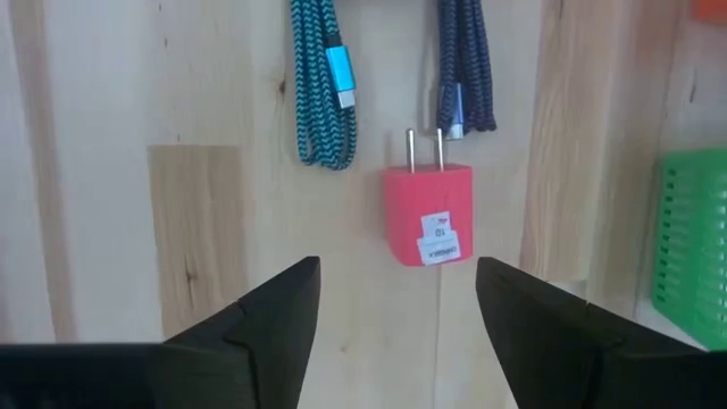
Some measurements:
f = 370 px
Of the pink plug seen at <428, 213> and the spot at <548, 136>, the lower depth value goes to the pink plug seen at <428, 213>.
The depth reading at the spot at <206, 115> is sixteen centimetres.
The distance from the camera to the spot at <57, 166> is fifteen centimetres.
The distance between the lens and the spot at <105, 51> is fifteen centimetres.
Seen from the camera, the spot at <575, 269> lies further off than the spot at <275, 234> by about three centimetres.
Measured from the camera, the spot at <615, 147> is nineteen centimetres away.
